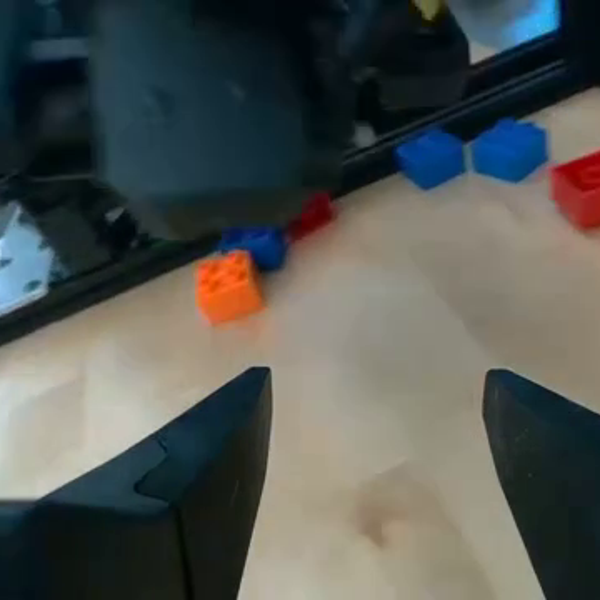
Would the small blue block at <430, 155> go between two walls 0.06 m apart? Answer yes or no.
=> Yes
Looking at this photo, what's the depth of the red cube at <597, 184>? No need to be exact.
=> Approx. 0.26 m
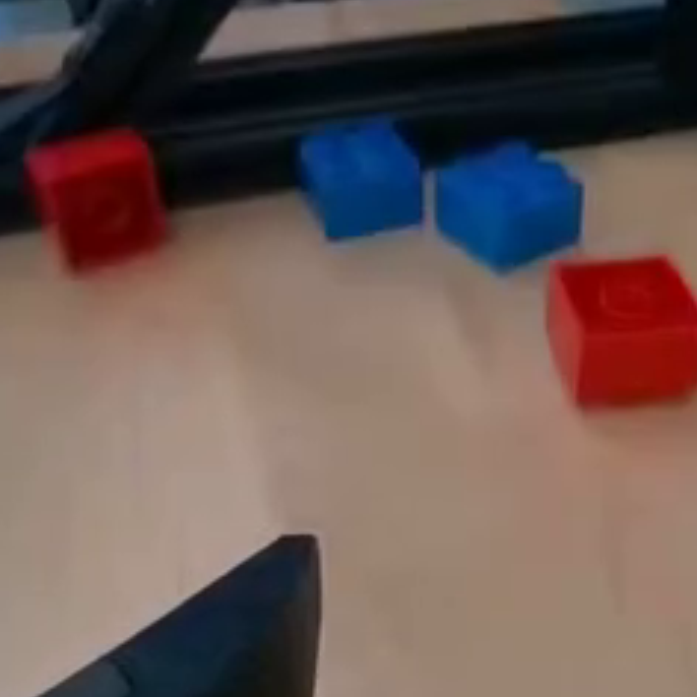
Looking at this photo, what's the depth of the red block at <627, 317>? No need to be exact.
=> Approx. 0.23 m
